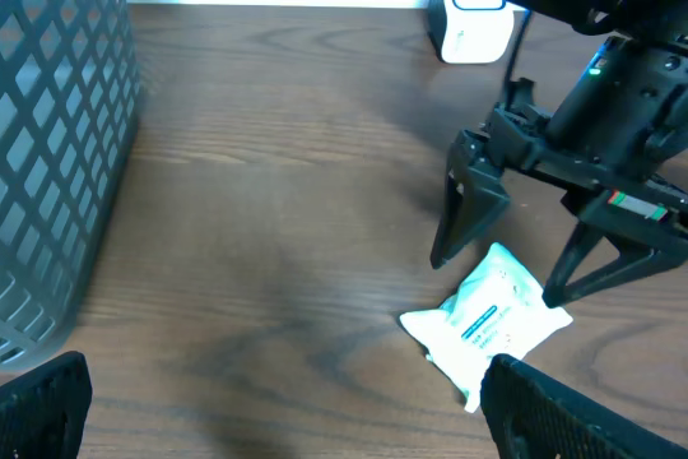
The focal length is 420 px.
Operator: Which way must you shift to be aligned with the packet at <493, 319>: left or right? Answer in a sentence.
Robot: To center on the packet at <493, 319>, the arm must translate right.
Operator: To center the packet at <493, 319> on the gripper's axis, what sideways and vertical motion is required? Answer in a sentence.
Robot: The sideways and vertical offset from the gripper's axis to the packet at <493, 319> is 17 cm right and 14 cm down.
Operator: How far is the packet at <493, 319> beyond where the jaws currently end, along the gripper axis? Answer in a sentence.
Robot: Ignoring sideways offset, the packet at <493, 319> is ahead of the fingertips along the approach axis by 19 cm.
